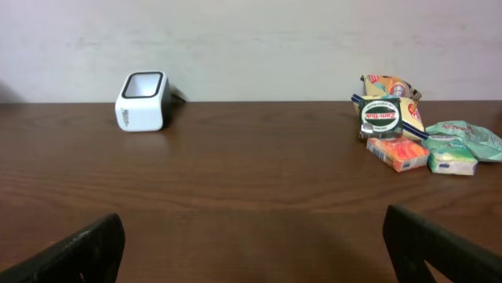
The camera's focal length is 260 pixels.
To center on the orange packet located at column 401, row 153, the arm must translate right.
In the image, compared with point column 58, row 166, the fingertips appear lower.
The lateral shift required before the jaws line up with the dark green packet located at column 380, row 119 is 21cm to the right.
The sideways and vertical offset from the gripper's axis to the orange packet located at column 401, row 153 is 23cm to the right and 10cm down.
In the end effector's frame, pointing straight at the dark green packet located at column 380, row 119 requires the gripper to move down.
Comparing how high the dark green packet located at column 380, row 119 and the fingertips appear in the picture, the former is higher.
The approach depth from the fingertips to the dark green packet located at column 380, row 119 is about 32cm.
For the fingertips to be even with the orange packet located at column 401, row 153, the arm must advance 26cm.
